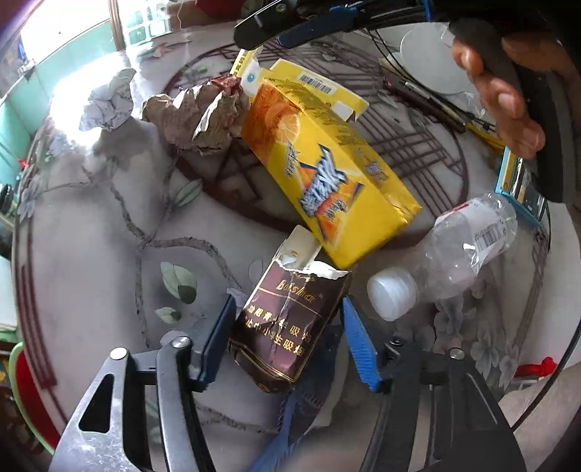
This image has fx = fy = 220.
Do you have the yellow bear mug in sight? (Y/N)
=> N
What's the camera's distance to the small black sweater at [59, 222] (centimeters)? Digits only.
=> Small black sweater not found
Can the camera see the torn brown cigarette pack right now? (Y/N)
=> Y
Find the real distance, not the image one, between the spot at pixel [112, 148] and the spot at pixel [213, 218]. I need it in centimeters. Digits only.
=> 14.6
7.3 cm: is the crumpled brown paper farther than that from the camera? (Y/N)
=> Y
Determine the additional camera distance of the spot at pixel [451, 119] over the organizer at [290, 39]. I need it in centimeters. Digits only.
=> Can't see any organizer
